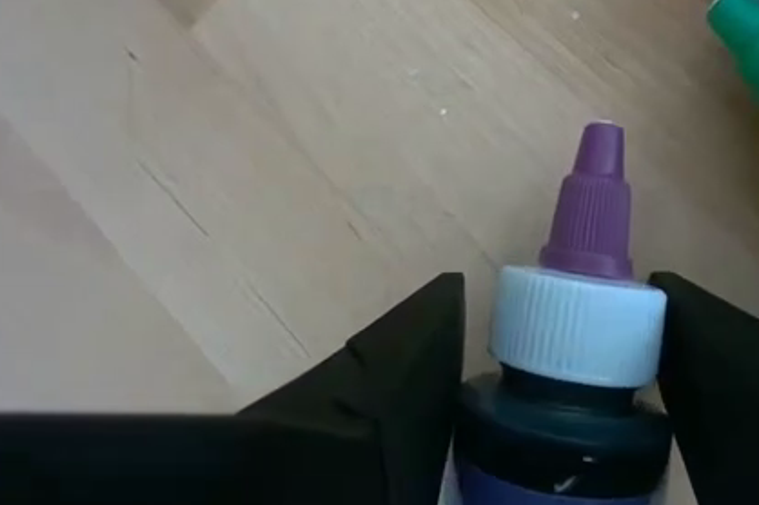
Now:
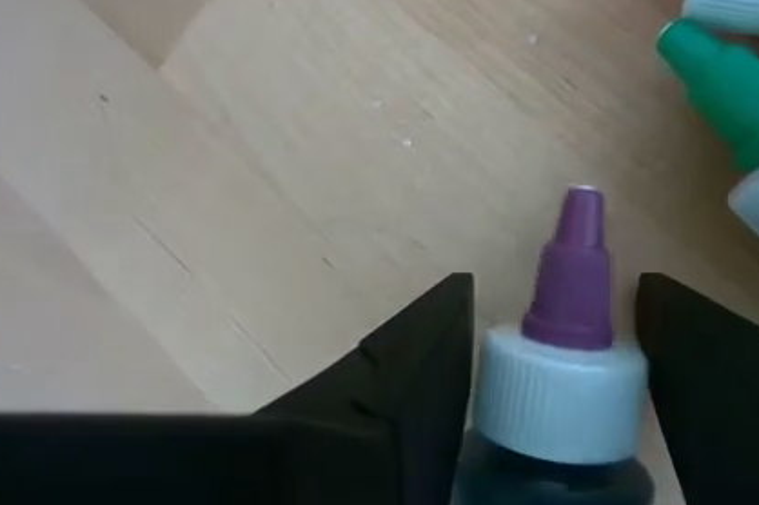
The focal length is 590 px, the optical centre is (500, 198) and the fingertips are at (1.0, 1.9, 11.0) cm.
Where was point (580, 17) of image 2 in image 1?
out of view
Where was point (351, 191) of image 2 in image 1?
[382, 159]
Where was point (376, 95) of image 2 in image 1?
[414, 64]
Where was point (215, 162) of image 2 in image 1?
[242, 126]
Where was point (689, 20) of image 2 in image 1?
out of view
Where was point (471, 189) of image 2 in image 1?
[504, 159]
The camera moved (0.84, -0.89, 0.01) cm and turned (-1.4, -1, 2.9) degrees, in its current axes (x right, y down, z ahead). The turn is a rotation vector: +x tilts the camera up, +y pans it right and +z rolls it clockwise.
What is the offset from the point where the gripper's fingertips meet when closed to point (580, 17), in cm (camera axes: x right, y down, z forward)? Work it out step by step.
Same point in image 1: out of view, so can't triangulate
Depth ≈ 11.5 cm
Right of the camera = (x - centre x) * depth / focal length = (580 - 500) * 11.5 / 590 = 1.6 cm
Down from the camera = (y - centre y) * depth / focal length = (17 - 198) * 11.5 / 590 = -3.5 cm
From the fingertips = (right, down, depth) - fingertips = (1.6, -3.5, 11.5) - (1.0, 1.9, 11.0) = (0.6, -5.4, 0.5) cm
Would the fingertips close on that exact spot? no
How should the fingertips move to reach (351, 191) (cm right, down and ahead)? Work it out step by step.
Same point in image 1: (382, 159)
Lens distortion: small
Without the rotation = (382, 159) rotated by (1.4, 1, -2.9) degrees = (390, 150)
Parallax in y = 150 - 191 = -41 px
Pixels from centre = 150 - 198 = -48 px
Depth = (focal length * move down - pixels from centre * move ahead) / parallax = (590 * (-0.89) - (-48) * 0.01) / (-41) = (-525.1 - (-0.48)) / (-41) = -524.62 / (-41) = 12.8 cm
Right of the camera = (x - centre x) * depth / focal length = (351 - 500) * 12.8 / 590 = -3.2 cm
Down from the camera = (y - centre y) * depth / focal length = (191 - 198) * 12.8 / 590 = -0.2 cm
From the fingertips = (right, down, depth) - fingertips = (-3.2, -0.2, 12.8) - (1.0, 1.9, 11.0) = (-4.2, -2.1, 1.8) cm
Would the fingertips close on that exact spot? no
